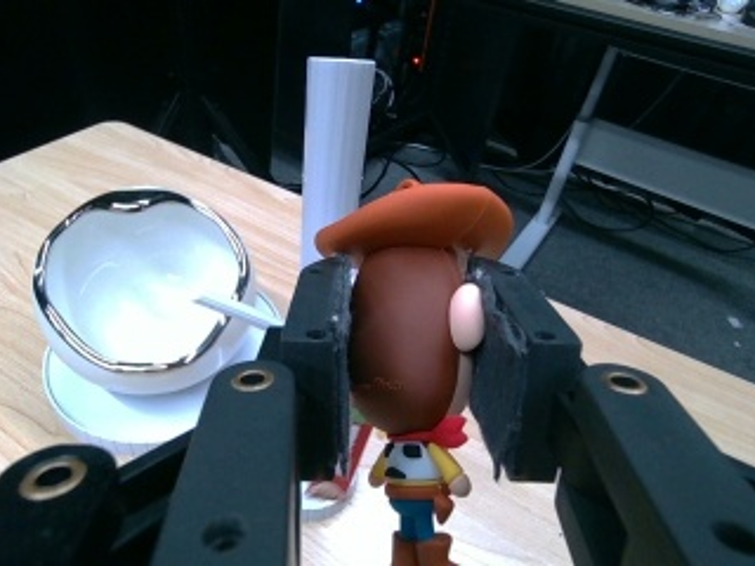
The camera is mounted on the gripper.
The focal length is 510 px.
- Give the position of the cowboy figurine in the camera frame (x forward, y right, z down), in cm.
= (10.0, 0.9, -0.9)
